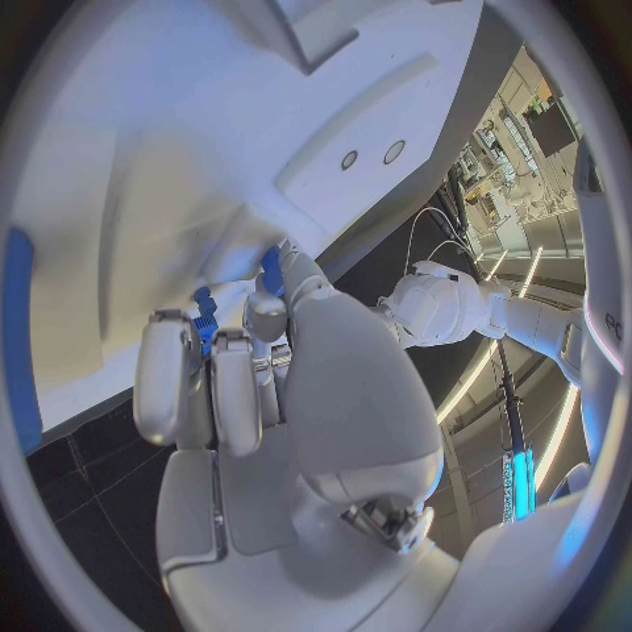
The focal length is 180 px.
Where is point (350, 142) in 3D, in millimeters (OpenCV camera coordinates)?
(22, -76, 78)

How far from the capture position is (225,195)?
0.230ft

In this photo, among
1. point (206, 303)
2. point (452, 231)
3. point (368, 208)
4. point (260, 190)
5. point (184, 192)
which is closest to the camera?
point (184, 192)

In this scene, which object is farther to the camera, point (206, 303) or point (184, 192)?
point (206, 303)

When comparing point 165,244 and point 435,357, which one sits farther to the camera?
point 435,357

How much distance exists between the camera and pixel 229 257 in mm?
101

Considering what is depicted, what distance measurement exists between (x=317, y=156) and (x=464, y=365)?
5.147 feet

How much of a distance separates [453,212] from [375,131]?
2.393 ft

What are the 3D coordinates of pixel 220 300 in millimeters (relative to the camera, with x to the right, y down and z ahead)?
(-85, -11, 156)

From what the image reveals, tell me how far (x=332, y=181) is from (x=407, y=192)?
23.2 cm

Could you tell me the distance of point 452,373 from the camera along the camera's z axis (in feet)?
3.391

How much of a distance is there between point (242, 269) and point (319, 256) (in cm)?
14.1

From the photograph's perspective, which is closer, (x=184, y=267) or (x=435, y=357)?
(x=184, y=267)

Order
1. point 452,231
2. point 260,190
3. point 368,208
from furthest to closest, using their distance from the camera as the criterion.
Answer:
point 452,231
point 368,208
point 260,190

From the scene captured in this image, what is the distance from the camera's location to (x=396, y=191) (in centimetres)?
21.0

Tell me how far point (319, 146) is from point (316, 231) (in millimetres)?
90

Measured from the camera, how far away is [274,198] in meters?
0.093

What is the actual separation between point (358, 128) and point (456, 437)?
3371 millimetres

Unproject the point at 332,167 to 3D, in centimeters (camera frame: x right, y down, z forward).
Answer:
(1.3, -6.9, 8.9)

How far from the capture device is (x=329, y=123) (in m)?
0.066

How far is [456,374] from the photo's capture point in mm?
1039

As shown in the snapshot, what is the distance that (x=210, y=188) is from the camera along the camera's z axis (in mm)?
61

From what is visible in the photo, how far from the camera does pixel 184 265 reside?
0.085 meters
